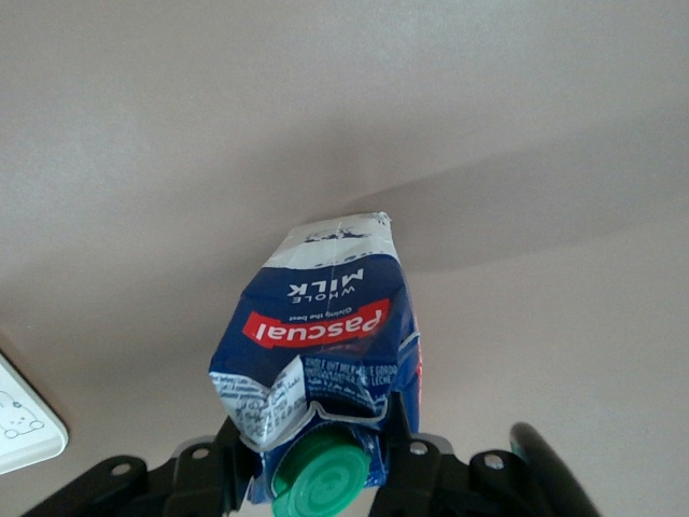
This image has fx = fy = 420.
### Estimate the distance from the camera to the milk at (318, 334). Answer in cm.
The distance between the lens and the milk at (318, 334) is 13.2 cm.

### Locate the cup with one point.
The camera can't see the cup from here.

